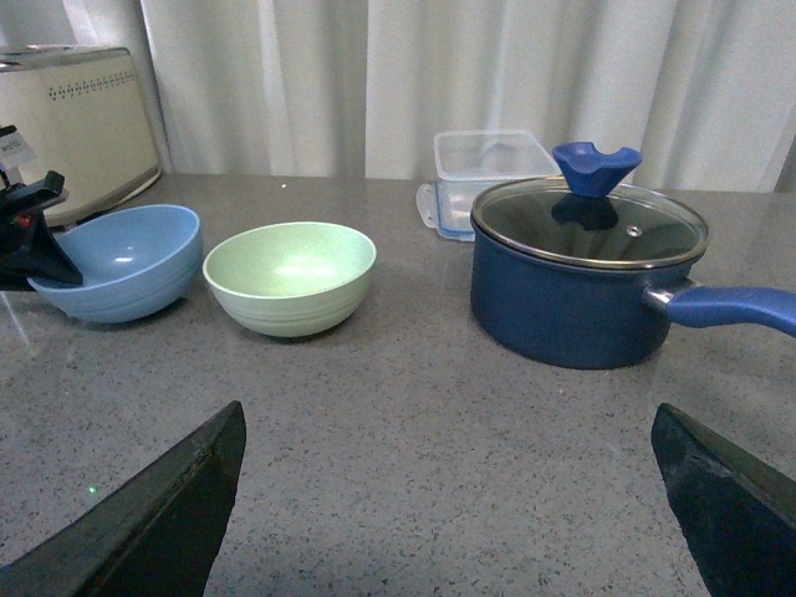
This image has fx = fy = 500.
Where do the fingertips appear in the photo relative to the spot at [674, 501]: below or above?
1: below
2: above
2
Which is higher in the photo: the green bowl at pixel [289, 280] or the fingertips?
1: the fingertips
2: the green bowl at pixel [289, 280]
2
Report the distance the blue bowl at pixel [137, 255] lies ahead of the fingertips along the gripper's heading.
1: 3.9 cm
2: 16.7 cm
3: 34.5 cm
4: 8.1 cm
3
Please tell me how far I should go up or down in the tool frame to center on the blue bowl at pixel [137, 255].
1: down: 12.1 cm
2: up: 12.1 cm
1
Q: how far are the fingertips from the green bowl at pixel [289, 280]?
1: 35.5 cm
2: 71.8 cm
1
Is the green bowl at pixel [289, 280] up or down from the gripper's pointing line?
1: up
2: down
2
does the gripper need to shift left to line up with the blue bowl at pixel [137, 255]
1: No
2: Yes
2
